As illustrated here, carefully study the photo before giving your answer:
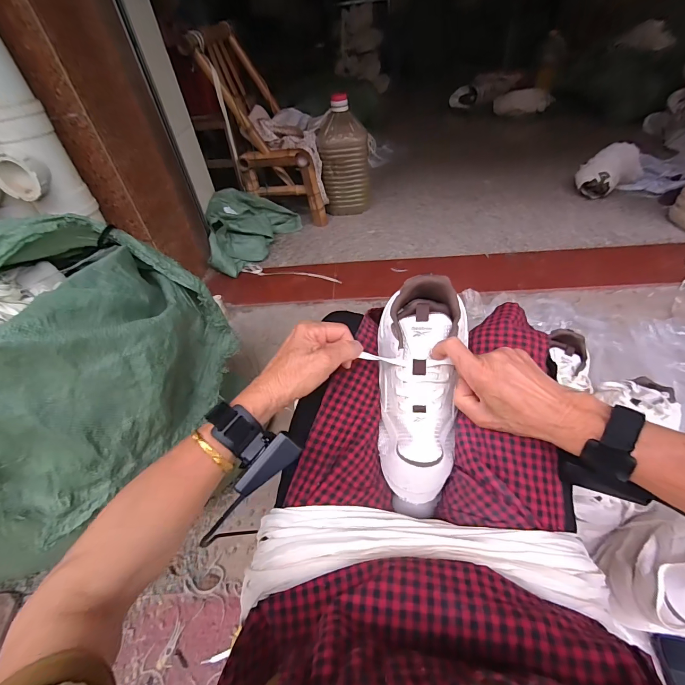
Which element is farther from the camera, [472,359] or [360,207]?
[360,207]

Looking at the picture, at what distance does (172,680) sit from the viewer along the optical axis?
610mm

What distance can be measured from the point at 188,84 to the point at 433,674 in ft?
4.98

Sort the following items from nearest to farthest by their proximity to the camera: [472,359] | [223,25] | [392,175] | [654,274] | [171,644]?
1. [472,359]
2. [171,644]
3. [654,274]
4. [223,25]
5. [392,175]

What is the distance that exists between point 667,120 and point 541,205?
3.122 ft

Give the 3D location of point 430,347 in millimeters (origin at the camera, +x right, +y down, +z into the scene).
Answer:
(102, 5, 402)

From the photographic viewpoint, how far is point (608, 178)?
1.26 meters

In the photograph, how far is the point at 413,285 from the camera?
17.65 inches

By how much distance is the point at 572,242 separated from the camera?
1.17 m

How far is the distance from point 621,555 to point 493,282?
0.72m

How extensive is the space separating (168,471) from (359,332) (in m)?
0.26

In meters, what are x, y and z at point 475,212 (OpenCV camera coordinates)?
(0.520, -0.508, 1.356)

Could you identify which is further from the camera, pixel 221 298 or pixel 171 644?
pixel 221 298

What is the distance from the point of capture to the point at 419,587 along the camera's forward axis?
271 mm

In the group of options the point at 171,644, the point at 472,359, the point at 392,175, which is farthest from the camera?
the point at 392,175

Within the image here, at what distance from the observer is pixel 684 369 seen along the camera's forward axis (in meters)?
0.80

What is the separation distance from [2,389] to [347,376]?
16.03 inches

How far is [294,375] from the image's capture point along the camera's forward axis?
34.3cm

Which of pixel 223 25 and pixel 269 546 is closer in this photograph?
pixel 269 546

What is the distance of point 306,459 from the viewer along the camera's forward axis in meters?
0.41

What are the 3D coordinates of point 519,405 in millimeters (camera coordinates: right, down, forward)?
(168, 60, 330)

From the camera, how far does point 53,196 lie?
0.76 m

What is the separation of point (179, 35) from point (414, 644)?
152.5 cm
